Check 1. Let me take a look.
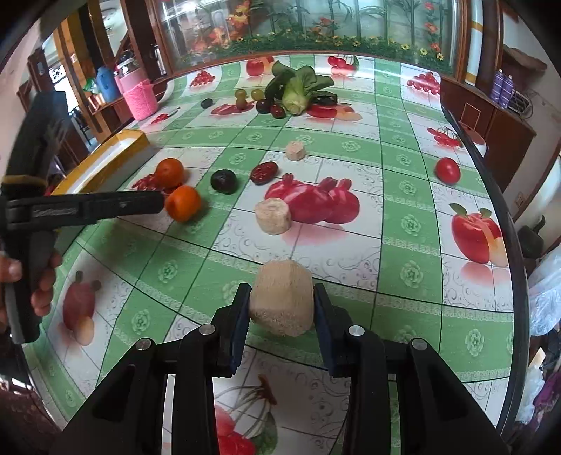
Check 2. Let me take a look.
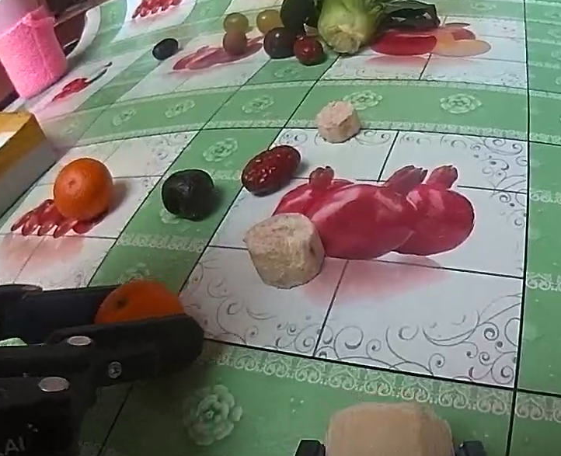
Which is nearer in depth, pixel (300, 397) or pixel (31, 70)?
pixel (300, 397)
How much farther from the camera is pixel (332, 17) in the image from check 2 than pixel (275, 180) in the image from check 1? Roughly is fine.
118 mm
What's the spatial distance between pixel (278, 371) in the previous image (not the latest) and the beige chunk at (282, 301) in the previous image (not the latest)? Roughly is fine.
approximately 56 mm
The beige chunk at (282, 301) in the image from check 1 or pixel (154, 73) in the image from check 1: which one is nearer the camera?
the beige chunk at (282, 301) in the image from check 1
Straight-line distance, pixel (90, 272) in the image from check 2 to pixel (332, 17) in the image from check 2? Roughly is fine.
approximately 240 mm
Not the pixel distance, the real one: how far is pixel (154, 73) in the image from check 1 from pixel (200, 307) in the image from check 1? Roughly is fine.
approximately 1786 mm
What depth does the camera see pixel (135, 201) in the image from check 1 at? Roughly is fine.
approximately 132 mm
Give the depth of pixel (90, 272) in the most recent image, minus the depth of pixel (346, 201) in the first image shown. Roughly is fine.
40 mm
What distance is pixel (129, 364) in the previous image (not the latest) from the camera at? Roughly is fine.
approximately 51 mm
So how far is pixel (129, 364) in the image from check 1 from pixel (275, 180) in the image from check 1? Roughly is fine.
approximately 196 mm
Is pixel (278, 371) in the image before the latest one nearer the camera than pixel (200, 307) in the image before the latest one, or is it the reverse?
pixel (278, 371) in the image before the latest one
